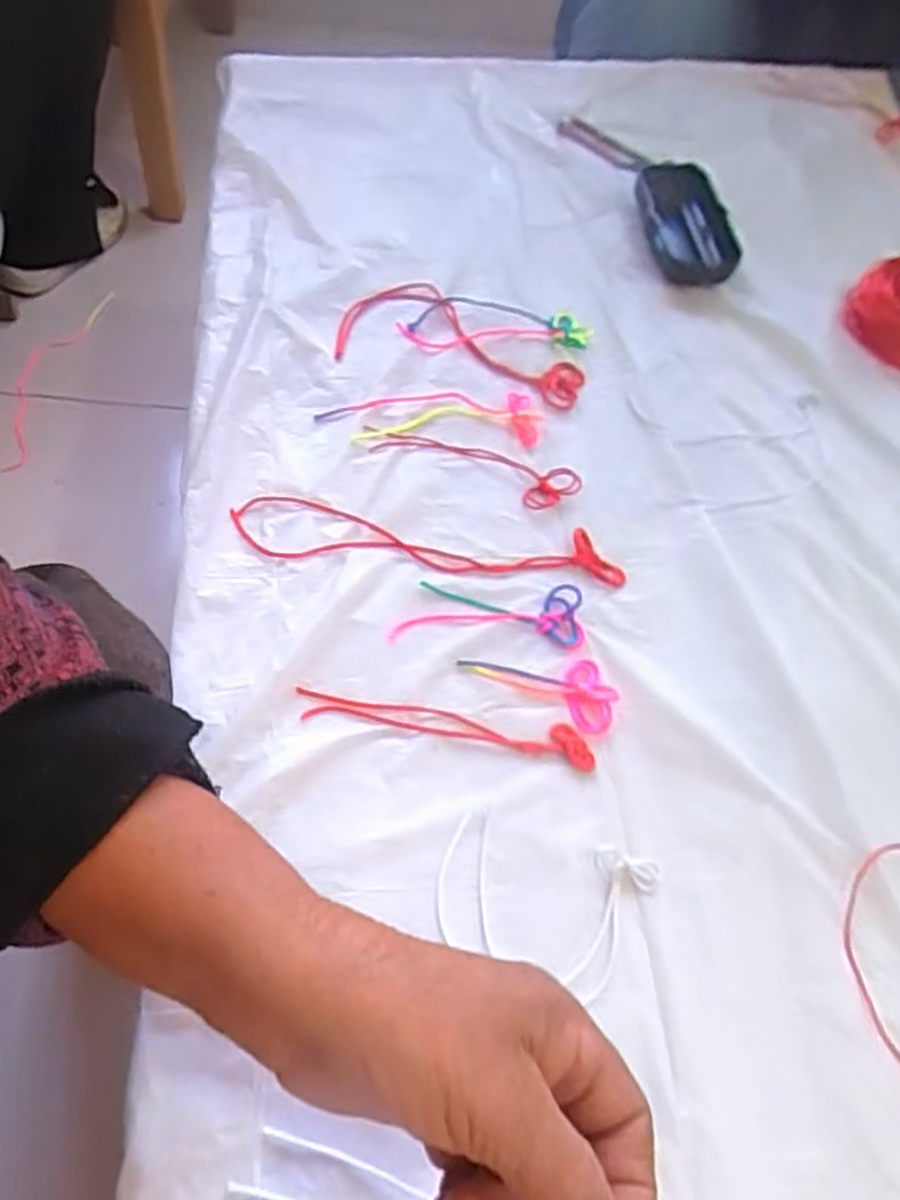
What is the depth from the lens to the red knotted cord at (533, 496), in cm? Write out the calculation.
Edges: (362, 440), (579, 491)
Physical size across the view ≈ 13.3 cm
Size in the image = √((579 − 362)² + (491 − 440)²) = 223 px
Focal length ≈ 770 px
Depth = focal length × physical size / size in the image = 770 × 13.3 / 223 = 45.9 cm
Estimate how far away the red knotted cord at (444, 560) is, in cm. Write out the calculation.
Edges: (237, 533), (619, 567)
Physical size across the view ≈ 21.7 cm
Size in the image = √((619 − 237)² + (567 − 533)²) = 384 px
Depth = focal length × physical size / size in the image = 770 × 21.7 / 384 = 43.5 cm
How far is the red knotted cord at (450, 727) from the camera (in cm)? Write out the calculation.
Edges: (298, 696), (594, 752)
Physical size across the view ≈ 15.1 cm
Size in the image = √((594 − 298)² + (752 − 696)²) = 301 px
Depth = focal length × physical size / size in the image = 770 × 15.1 / 301 = 38.6 cm
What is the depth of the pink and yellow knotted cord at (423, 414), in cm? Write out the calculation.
Edges: (316, 414), (542, 423)
Physical size across the view ≈ 14.0 cm
Size in the image = √((542 − 316)² + (423 − 414)²) = 226 px
Depth = focal length × physical size / size in the image = 770 × 14.0 / 226 = 47.7 cm
